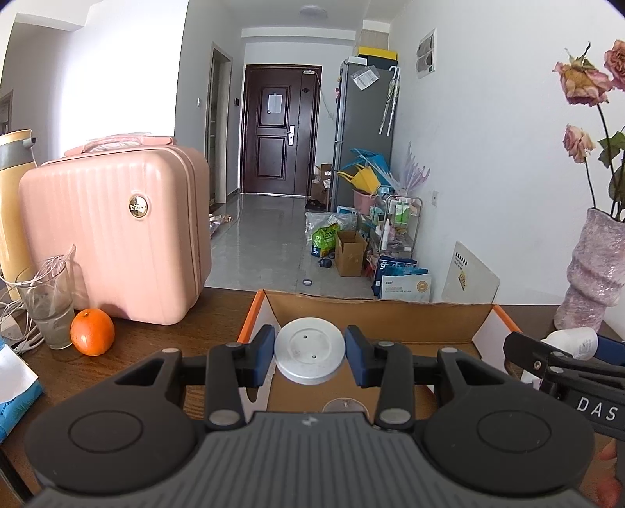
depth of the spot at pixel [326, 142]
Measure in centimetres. It's roughly 423 cm from the lens.
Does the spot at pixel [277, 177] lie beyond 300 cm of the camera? Yes
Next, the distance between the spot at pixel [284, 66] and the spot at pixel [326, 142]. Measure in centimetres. Approximately 140 cm.
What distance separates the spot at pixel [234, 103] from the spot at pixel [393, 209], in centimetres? Roughly 316 cm.
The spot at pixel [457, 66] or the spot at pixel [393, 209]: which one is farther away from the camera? The spot at pixel [393, 209] is further.
